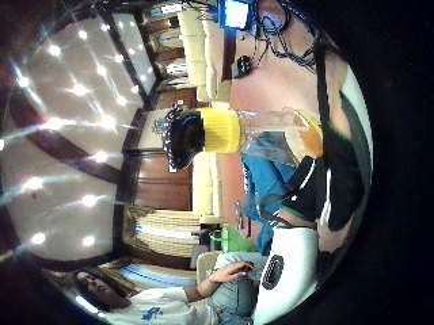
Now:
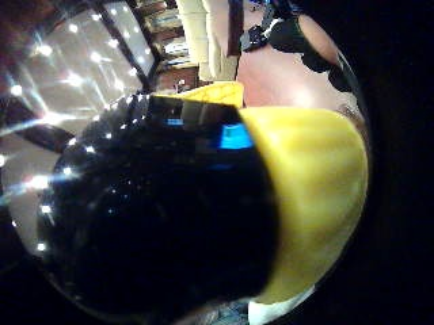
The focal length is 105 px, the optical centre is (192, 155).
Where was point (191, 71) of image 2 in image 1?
[190, 91]
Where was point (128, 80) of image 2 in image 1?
[130, 97]
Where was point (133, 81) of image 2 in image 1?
[135, 99]
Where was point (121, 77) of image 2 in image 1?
[124, 94]
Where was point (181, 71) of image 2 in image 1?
[180, 91]
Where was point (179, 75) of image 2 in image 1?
[178, 95]
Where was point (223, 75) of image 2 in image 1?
[218, 97]
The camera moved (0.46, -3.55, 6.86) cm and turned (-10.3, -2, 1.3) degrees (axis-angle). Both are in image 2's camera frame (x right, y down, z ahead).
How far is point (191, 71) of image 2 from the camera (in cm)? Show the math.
In image 1: (190, 91)
Lens distortion: too large to triangulate
Depth: about 400.3 cm
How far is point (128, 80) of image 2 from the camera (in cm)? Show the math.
In image 1: (130, 97)
Lens distortion: too large to triangulate
Depth: about 307.1 cm
